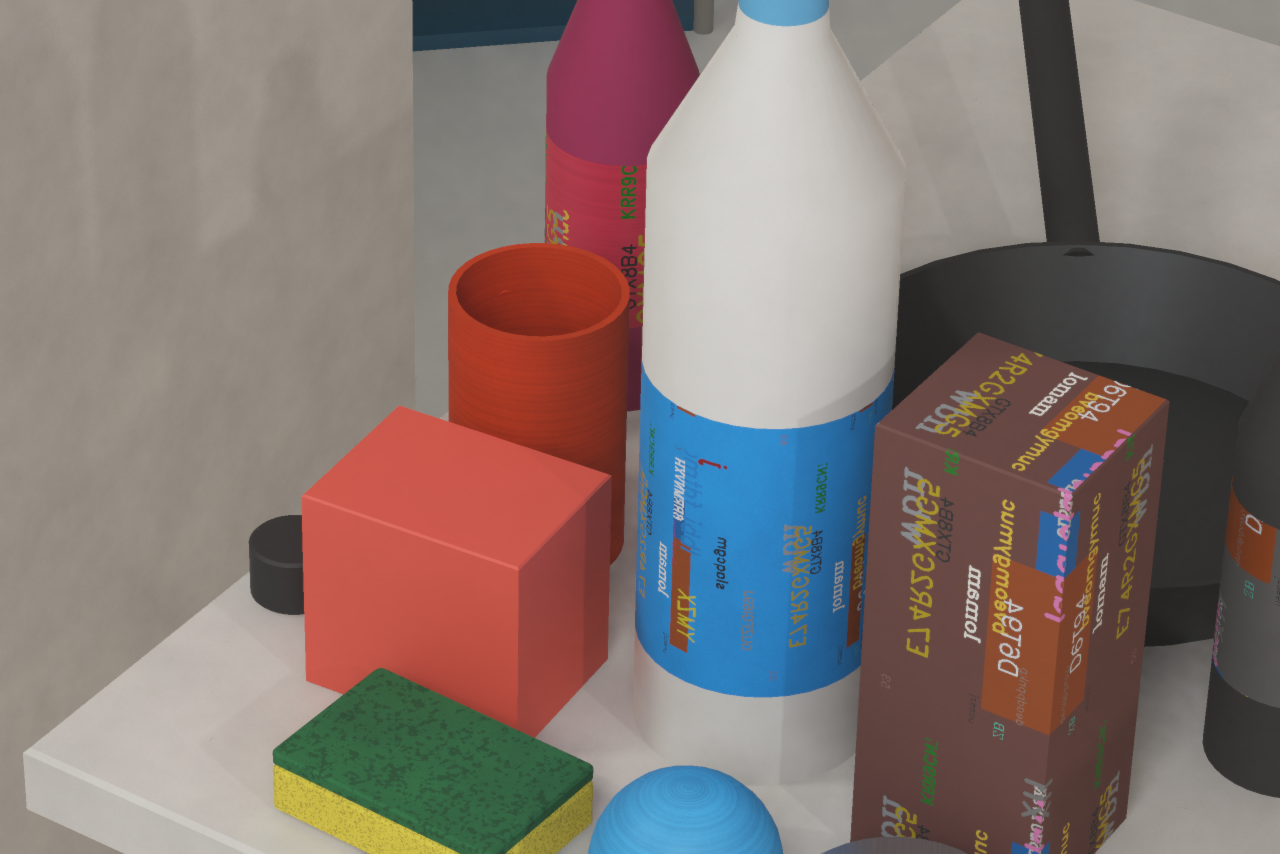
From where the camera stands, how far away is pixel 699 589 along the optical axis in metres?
1.606

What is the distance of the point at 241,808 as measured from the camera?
163.1 cm

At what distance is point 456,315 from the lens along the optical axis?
5.564 feet

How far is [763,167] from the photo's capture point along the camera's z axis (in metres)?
1.515

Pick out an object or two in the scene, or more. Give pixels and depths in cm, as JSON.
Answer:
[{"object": "sponge", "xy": [428, 776], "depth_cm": 160.5}]

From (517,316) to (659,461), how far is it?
0.572 ft

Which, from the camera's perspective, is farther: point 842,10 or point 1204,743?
point 842,10

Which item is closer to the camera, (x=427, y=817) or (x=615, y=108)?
(x=427, y=817)

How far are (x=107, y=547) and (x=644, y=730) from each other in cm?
71.8

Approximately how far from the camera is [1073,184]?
189.8cm

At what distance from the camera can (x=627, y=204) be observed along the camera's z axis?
5.869ft

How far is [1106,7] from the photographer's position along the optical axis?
212.9 cm

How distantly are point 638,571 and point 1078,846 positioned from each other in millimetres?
184

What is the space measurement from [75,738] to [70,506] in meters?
0.634

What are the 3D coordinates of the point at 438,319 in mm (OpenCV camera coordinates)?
(-150, -80, 3417)

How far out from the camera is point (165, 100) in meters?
2.241

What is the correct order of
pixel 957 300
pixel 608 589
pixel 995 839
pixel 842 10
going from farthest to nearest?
pixel 842 10
pixel 957 300
pixel 608 589
pixel 995 839

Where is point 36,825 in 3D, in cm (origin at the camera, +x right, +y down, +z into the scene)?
(-31.0, 20.5, 235.7)
